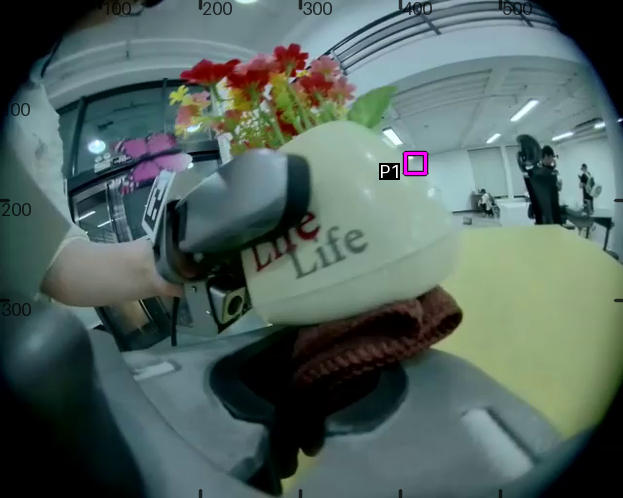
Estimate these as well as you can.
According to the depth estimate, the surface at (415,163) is 4.69 m from the camera.
